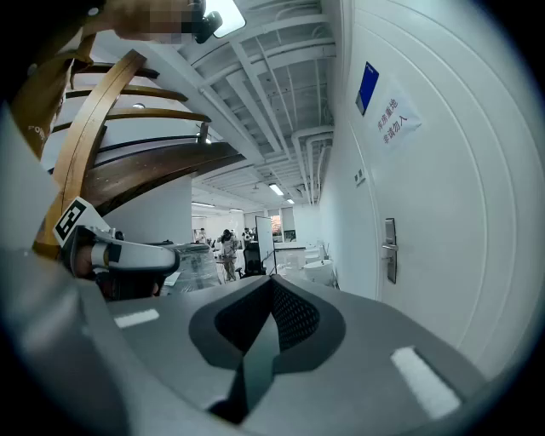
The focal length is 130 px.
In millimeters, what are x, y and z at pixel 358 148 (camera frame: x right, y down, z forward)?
(617, -468, 765)

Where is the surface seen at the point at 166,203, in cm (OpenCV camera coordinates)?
(-177.7, -17.6, 178.5)

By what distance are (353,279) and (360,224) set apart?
0.739m

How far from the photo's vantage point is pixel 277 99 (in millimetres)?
1180

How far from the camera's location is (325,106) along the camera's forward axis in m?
1.227

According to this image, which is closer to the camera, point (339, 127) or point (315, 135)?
point (339, 127)

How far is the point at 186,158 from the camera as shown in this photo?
1027mm

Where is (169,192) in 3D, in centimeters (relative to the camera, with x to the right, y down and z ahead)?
(-176.7, -35.7, 184.7)

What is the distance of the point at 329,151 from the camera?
69.88 inches

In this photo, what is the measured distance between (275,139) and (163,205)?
202.0cm

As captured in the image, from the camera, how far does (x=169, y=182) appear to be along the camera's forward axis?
1.826 meters

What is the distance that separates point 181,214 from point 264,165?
1.752 m

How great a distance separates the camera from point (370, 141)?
587 millimetres

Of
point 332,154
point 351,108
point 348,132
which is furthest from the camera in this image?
point 332,154

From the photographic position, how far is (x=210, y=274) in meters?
0.958

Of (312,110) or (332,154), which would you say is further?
(332,154)

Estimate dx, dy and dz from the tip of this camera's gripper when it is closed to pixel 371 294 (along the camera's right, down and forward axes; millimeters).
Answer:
(767, 569, 643)

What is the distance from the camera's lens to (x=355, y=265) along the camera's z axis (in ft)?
3.958

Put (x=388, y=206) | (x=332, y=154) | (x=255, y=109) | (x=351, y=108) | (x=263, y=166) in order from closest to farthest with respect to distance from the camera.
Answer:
(x=388, y=206) → (x=351, y=108) → (x=255, y=109) → (x=332, y=154) → (x=263, y=166)

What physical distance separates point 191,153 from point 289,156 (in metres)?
1.413

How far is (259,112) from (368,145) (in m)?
1.071

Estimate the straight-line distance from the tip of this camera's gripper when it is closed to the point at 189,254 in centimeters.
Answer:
100.8

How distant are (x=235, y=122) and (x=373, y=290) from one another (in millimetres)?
2098

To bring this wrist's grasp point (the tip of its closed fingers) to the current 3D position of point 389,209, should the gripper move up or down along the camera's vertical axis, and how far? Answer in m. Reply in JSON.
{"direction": "up", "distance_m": 0.072}

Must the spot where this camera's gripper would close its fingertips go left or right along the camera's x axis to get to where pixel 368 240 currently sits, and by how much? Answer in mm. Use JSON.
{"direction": "right", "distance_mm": 756}

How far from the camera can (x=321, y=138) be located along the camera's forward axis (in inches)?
58.28

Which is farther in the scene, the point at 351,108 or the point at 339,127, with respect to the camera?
the point at 339,127
